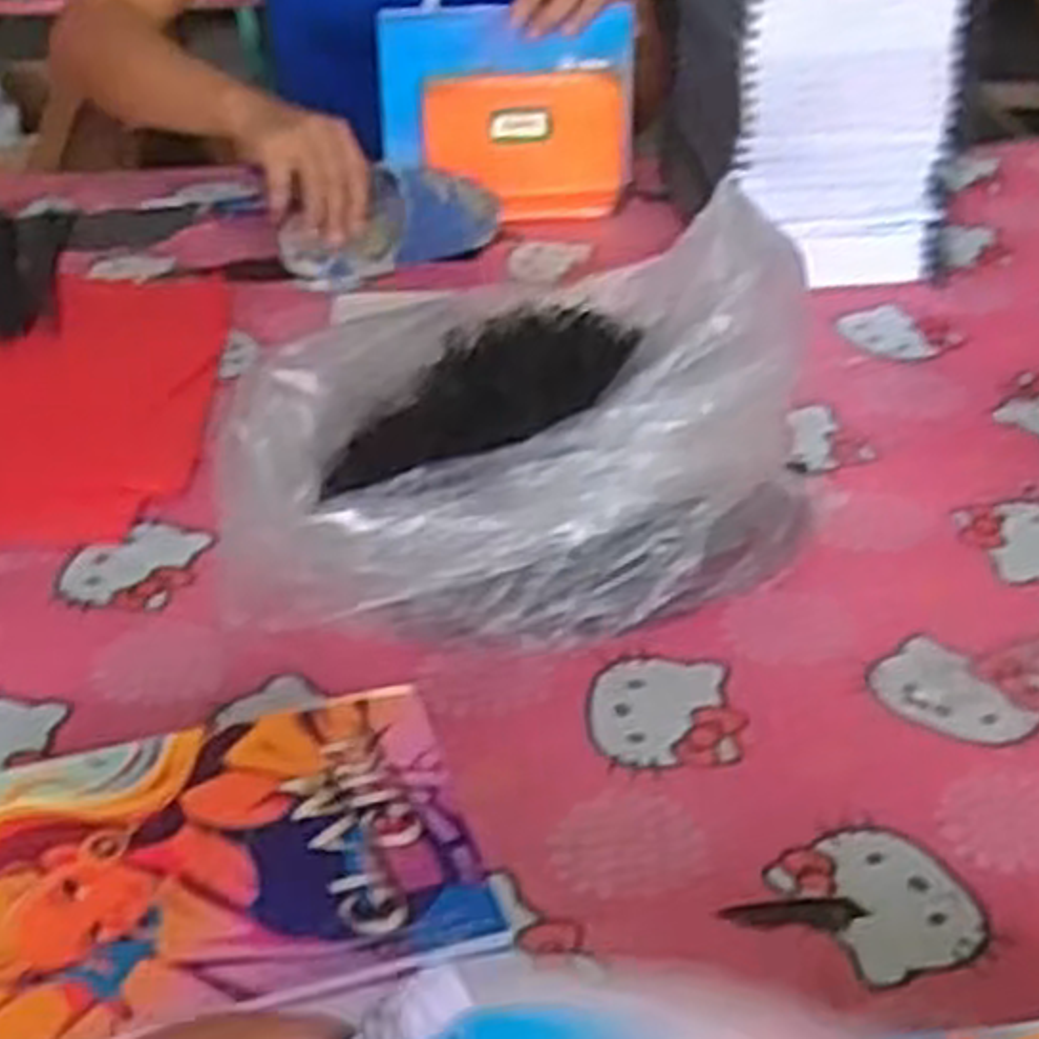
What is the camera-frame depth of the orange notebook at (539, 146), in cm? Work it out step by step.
Edges: (421, 146), (631, 146)
Real size parallel to the image plane ≈ 16.8 cm
Apparent size = 631 - 421 = 210 px
Focal length ≈ 1490 px
Distance from the camera = focal length * real size / apparent size = 1490 * 16.8 / 210 = 119.2 cm
